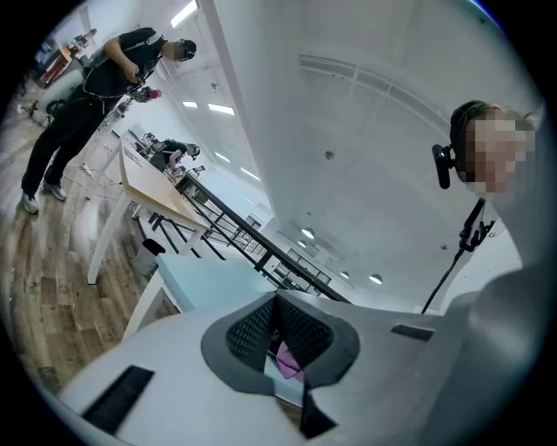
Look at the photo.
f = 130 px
What is the depth separation between the point at (188, 207) and the point at (291, 110), the farther of the two? Roughly is fine. Don't use digits.
Ninety-seven centimetres
What depth would a depth sensor at the camera report for the point at (261, 104)? Roughly is fine. Don't use digits.
One hundred sixty-four centimetres
How far off is the point at (188, 207) from the point at (291, 110)? Roughly is fine. Don't use digits.
Two hundred fifty-six centimetres
closest to cam between the point at (341, 177) and the point at (309, 280)?
The point at (309, 280)
